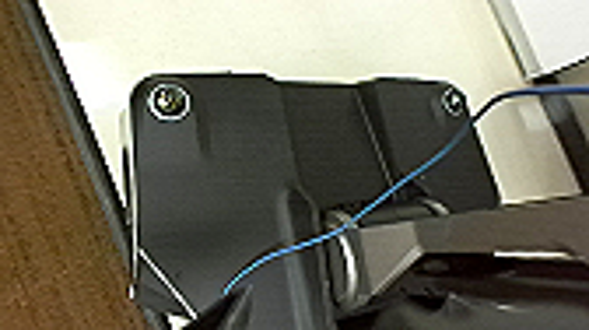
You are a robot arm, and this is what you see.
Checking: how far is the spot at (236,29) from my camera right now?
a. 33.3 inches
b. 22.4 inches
a.
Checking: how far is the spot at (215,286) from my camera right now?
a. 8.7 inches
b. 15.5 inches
b.
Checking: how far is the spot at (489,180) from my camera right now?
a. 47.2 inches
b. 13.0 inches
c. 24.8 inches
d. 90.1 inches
c.
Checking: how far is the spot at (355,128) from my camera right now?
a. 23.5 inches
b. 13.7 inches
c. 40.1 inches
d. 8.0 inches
a.
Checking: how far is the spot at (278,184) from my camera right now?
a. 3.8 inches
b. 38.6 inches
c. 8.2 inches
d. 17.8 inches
d.
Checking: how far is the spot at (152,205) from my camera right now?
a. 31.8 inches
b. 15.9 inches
b.
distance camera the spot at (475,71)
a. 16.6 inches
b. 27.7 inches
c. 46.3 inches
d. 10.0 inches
c.
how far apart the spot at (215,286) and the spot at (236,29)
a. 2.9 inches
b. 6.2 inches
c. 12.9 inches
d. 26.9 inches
d.
